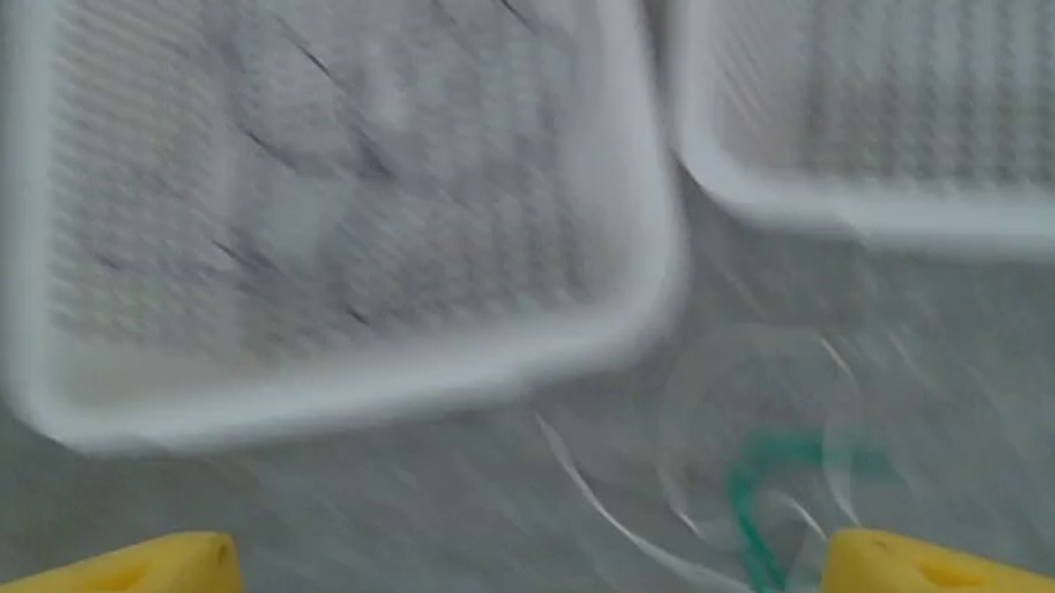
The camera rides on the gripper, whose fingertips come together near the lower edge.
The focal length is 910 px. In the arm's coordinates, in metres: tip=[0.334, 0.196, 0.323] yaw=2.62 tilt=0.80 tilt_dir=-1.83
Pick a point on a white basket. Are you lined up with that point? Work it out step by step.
White basket: at (335, 153)
Where the gripper would land if lowered vertically: (714, 534)
Offset right in the image ≈ -0.176 m
Offset up in the image ≈ 0.185 m
Image right, in the arm's axes = (cos(yaw), sin(yaw)) = (cos(2.62), sin(2.62)) = (-0.867, 0.498)
Image up, in the arm's axes = (-sin(yaw), cos(yaw)) = (-0.498, -0.867)
Move = offset right × image right + offset up × image up = -0.176 × (-0.867, 0.498) + 0.185 × (-0.498, -0.867) = (0.060, -0.248) m
New position = tip + move = (0.334, 0.196) + (0.060, -0.248) = (0.394, -0.052) m
Length of the move = √(0.060² + (-0.248)²) = 0.255 m
Lined up (within 0.02 m)? 0.255 ≥ 0.02, so no
